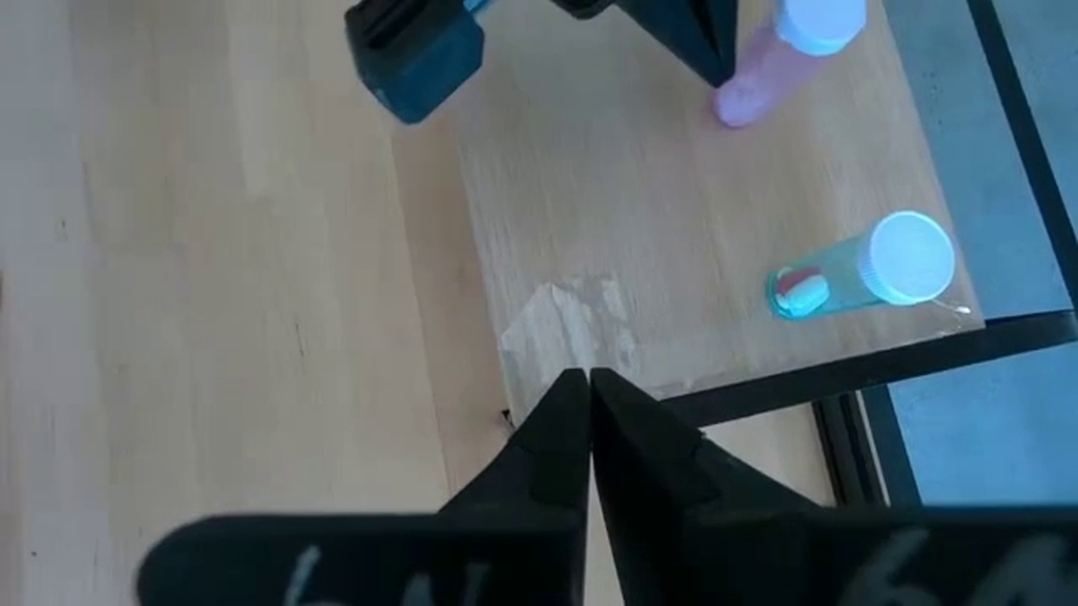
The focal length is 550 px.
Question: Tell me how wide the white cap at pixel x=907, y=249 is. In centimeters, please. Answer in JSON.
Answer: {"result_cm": 2.9}

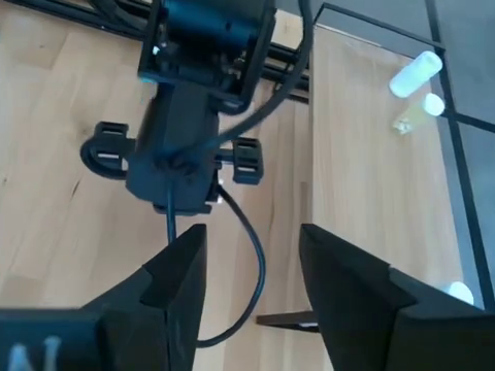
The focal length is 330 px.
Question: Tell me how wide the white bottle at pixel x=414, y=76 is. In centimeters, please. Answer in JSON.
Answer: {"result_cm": 3.4}

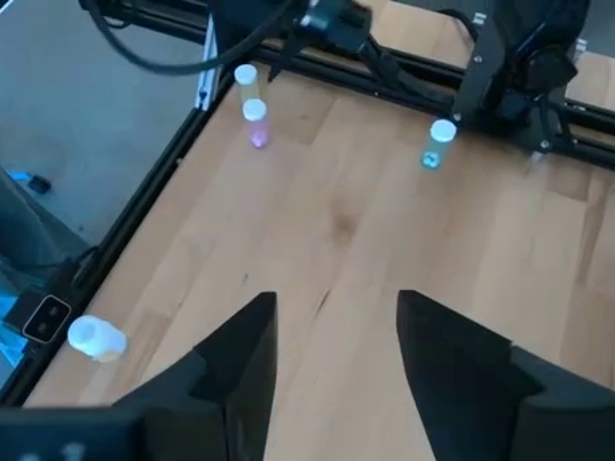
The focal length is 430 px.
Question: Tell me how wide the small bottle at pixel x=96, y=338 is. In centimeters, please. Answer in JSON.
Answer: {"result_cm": 3.3}

